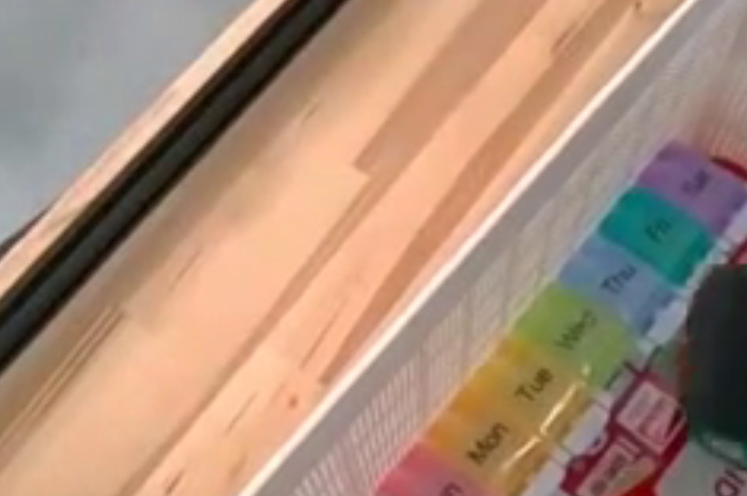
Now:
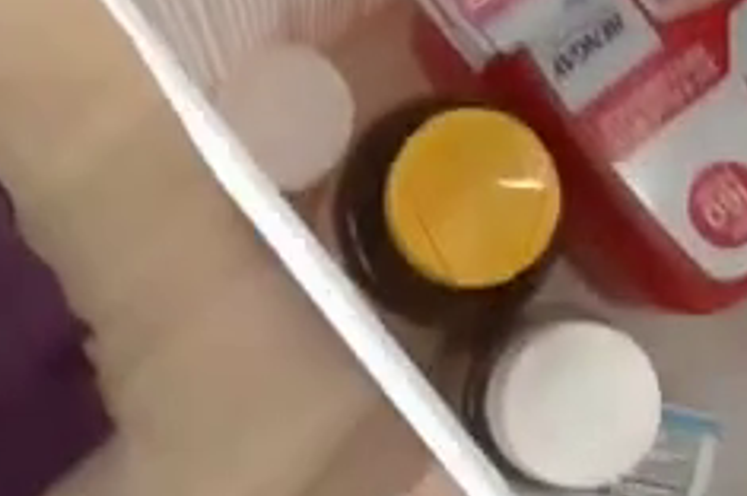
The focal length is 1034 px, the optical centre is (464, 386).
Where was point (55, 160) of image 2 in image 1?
out of view
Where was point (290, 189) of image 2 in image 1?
out of view
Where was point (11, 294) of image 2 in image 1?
out of view
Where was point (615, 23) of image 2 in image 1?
out of view
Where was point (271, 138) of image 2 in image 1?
out of view
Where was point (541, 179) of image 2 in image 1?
out of view
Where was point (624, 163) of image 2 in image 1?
out of view
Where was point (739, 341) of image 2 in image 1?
out of view
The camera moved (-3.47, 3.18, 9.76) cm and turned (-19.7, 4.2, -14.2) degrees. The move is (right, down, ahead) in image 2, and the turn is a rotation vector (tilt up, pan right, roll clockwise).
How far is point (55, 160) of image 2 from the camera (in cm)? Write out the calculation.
In image 1: out of view, so can't triangulate
Estimated depth ~ 38.5 cm
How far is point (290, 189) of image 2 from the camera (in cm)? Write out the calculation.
In image 1: out of view, so can't triangulate
Estimated depth ~ 33.1 cm
